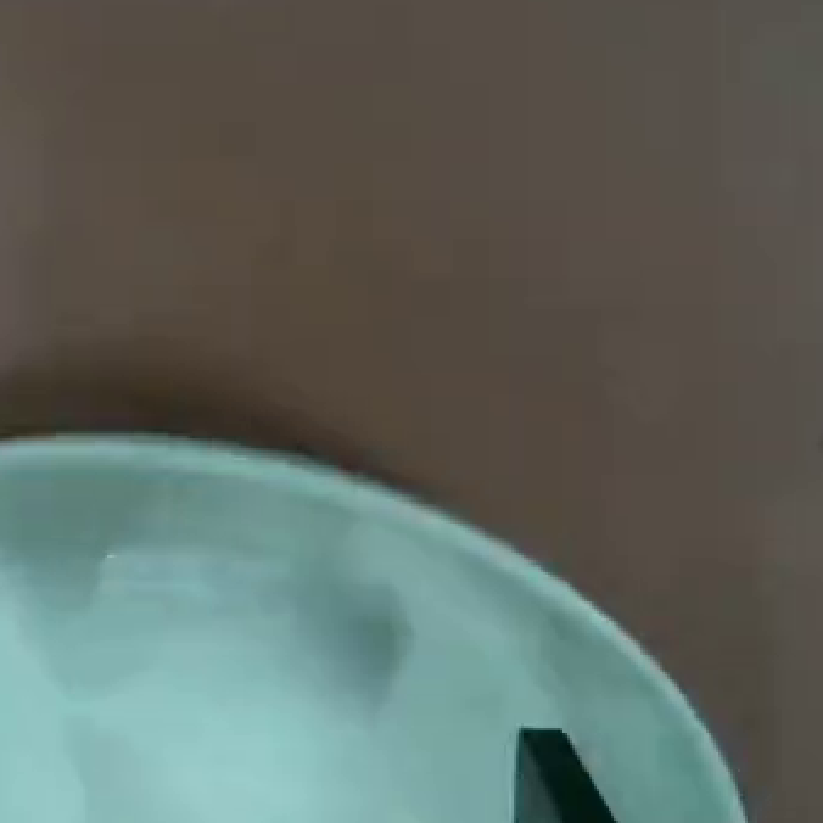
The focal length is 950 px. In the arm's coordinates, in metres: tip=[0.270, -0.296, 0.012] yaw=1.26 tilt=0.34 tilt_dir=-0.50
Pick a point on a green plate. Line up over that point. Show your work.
Green plate: at (220, 668)
Where the gripper would land: (256, 669)
Error right in the picture ≈ -0.006 m
Error up in the picture ≈ 0.000 m
Picture right, in the arm's axes = (cos(yaw), sin(yaw)) = (cos(1.26), sin(1.26)) = (0.306, 0.952)
Picture up, in the arm's axes = (-sin(yaw), cos(yaw)) = (-0.952, 0.306)
Move = error right × picture right + error up × picture up = -0.006 × (0.306, 0.952) + 0.000 × (-0.952, 0.306) = (-0.002, -0.006) m
New position = tip + move = (0.270, -0.296) + (-0.002, -0.006) = (0.268, -0.302) m
Distance to move = √((-0.002)² + (-0.006)²) = 0.006 m
Already lined up (within 0.02 m)? 0.006 < 0.02, so yes
